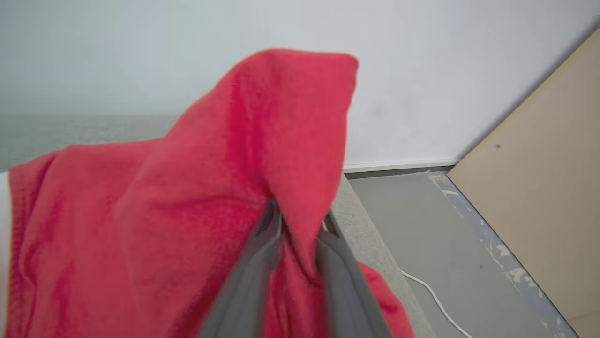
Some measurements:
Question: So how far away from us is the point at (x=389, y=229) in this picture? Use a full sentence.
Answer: The estimated depth of the point at (x=389, y=229) from the camera is 69.2 centimeters.

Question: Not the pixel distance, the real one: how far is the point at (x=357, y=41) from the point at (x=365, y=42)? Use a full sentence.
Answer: The point at (x=357, y=41) and the point at (x=365, y=42) are 1.7 centimeters apart.

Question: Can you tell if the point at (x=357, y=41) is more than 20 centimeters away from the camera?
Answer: yes

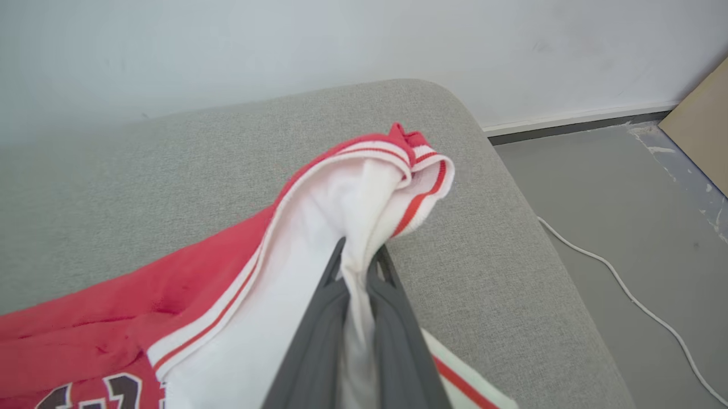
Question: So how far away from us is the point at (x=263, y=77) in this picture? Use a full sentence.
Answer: The estimated depth of the point at (x=263, y=77) from the camera is 46.5 centimeters.

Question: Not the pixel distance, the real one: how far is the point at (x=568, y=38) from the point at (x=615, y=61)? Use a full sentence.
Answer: The point at (x=568, y=38) and the point at (x=615, y=61) are 17.0 centimeters apart.

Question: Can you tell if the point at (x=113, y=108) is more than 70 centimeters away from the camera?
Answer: no

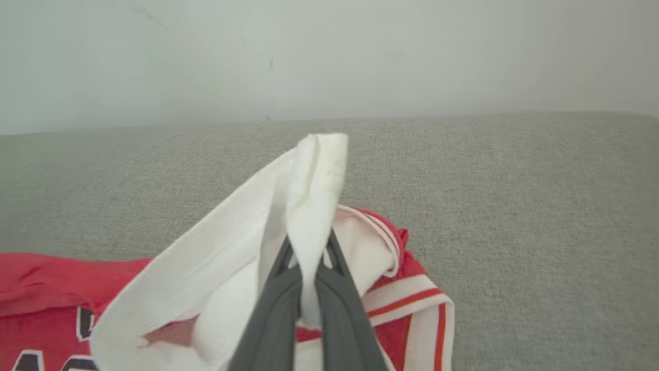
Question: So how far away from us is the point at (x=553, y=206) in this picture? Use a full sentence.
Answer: The estimated depth of the point at (x=553, y=206) from the camera is 20.8 centimeters.

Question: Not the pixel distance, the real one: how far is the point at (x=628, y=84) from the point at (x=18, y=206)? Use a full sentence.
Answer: The point at (x=628, y=84) and the point at (x=18, y=206) are 72.6 centimeters apart.

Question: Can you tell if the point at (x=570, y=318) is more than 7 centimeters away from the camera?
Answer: yes

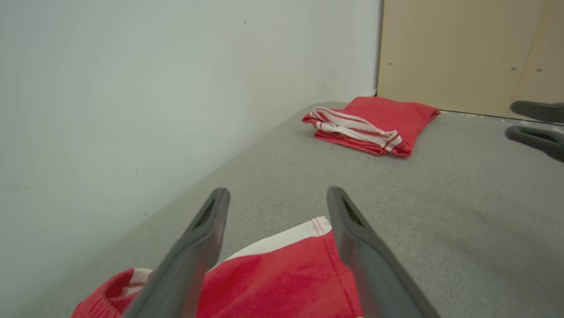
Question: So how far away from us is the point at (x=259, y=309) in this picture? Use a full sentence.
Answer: The estimated depth of the point at (x=259, y=309) from the camera is 18.9 centimeters.

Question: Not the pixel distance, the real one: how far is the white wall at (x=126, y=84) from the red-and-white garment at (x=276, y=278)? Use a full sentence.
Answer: The white wall at (x=126, y=84) and the red-and-white garment at (x=276, y=278) are 42.9 centimeters apart.

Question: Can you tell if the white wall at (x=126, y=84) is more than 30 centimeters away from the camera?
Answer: yes

